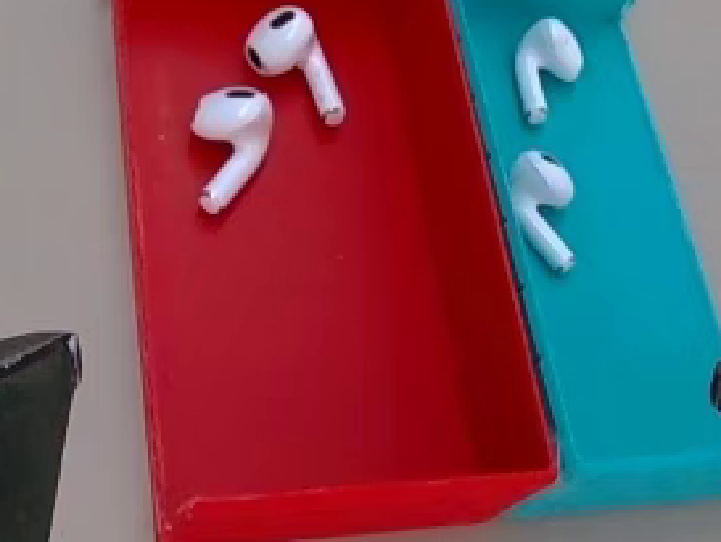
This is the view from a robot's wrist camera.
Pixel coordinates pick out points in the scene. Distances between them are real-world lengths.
**Distance from the spot at (120, 6) to the spot at (48, 479)? Answer in a sentence.**
They're about 18.9 centimetres apart.

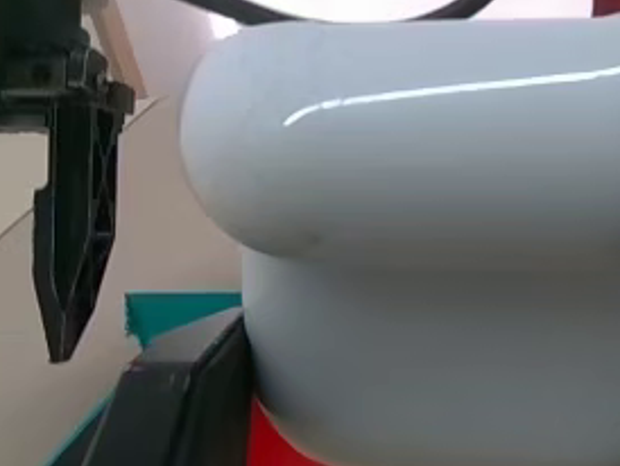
**Distance from the spot at (374, 385) to the spot at (326, 392)? Answer in a sentence.**
They're about 0.5 centimetres apart.

